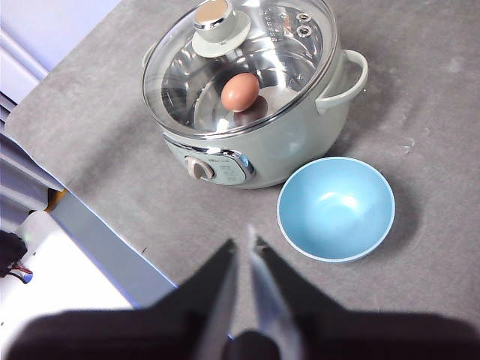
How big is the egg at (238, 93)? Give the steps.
True size ≈ 5.8 cm
Edges: (225, 107), (256, 76)
Size in the image = √((256 - 225)² + (107 - 76)²) = 44 px
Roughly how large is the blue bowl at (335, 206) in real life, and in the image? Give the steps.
True size ≈ 11.9 cm
Edges: (278, 203), (393, 215)
Size in the image = √((393 - 278)² + (215 - 203)²) = 116 px
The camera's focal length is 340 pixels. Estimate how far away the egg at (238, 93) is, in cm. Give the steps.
Distance = focal length × true size / size in the image = 340 × 5.8 / 44 = 44.8 cm
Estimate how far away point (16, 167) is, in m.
1.530
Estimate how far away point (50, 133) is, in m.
0.671
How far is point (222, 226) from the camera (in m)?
0.450
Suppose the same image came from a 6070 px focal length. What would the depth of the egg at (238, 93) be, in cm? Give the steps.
Distance = focal length × true size / size in the image = 6070 × 5.8 / 44 = 800.1 cm
